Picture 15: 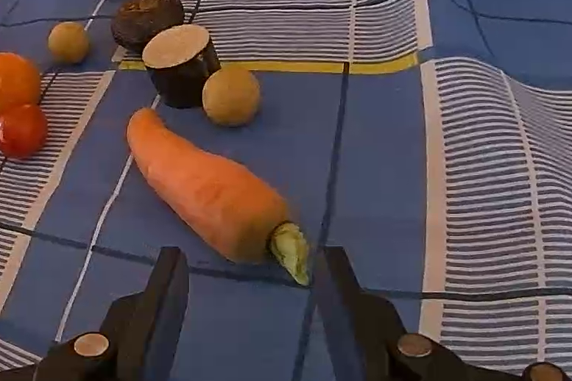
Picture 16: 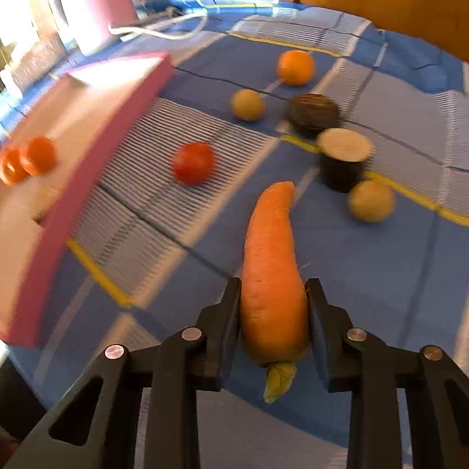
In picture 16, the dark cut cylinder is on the right.
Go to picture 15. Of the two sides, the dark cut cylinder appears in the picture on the left.
